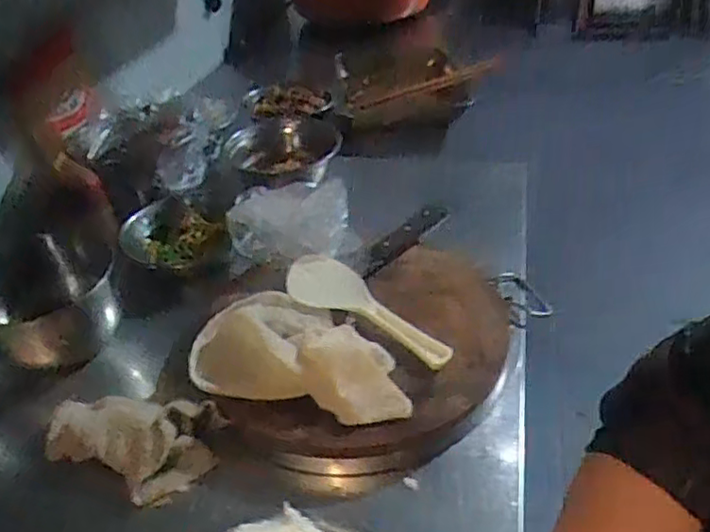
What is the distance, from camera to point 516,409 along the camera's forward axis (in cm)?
66.3

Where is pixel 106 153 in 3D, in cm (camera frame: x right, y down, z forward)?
(-34.6, -15.7, 86.5)

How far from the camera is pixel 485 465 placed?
24.04 inches

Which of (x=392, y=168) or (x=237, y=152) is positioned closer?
(x=237, y=152)

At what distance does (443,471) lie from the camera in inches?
24.12

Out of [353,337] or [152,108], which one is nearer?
[353,337]

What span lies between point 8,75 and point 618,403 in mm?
916

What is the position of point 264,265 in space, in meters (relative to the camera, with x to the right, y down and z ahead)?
(-0.120, -0.001, 0.826)

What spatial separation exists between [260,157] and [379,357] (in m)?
0.53

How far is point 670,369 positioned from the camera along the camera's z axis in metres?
0.37

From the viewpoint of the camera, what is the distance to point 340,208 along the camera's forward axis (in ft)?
2.63

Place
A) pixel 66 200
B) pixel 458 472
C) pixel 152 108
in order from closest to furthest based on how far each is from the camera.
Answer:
1. pixel 458 472
2. pixel 152 108
3. pixel 66 200

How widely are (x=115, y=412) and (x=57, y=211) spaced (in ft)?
1.83

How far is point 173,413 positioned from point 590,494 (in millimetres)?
401

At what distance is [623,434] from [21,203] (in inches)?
38.81

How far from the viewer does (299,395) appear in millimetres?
605

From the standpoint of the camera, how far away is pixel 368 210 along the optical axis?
118.1 centimetres

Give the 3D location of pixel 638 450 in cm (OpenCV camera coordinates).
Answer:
(16.6, 10.8, 36.5)

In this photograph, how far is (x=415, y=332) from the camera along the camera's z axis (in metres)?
0.67

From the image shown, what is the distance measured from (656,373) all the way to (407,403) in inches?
10.80

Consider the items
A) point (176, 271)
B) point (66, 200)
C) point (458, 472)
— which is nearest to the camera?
point (458, 472)

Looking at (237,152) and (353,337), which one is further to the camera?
(237,152)

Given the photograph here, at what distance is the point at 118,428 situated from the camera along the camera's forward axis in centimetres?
60.4
